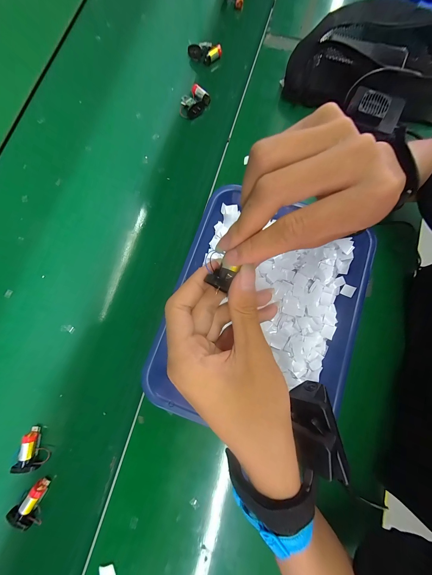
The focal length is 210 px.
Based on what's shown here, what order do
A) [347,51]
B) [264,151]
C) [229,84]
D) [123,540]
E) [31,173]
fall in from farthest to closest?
[229,84], [31,173], [347,51], [123,540], [264,151]

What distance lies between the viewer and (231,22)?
465 mm

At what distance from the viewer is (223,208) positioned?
0.342 m

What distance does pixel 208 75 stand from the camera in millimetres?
421

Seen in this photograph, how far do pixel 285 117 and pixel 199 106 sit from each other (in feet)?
0.538

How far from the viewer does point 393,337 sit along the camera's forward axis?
0.372m

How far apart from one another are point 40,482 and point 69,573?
11.8 cm

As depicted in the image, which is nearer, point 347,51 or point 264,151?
point 264,151

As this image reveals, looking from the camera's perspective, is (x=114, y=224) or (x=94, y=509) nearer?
(x=94, y=509)

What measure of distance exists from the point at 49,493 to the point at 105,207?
454 millimetres

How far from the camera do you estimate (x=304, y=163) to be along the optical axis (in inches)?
4.21

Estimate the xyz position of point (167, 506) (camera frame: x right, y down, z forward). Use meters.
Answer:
(-0.064, 0.291, 0.280)

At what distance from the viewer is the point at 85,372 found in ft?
1.371

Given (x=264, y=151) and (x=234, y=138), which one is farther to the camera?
(x=234, y=138)

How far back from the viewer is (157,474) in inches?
11.55

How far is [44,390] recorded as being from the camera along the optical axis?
363 millimetres

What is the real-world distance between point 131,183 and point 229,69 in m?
0.312

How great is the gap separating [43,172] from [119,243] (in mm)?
169

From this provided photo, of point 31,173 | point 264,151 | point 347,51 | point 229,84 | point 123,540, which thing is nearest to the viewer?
point 264,151

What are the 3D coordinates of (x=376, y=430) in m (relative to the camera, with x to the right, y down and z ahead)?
(0.249, 0.222, 0.327)

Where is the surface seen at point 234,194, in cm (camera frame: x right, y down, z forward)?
(3.0, -14.8, 33.7)

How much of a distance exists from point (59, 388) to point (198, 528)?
0.304m

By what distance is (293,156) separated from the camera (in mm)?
109
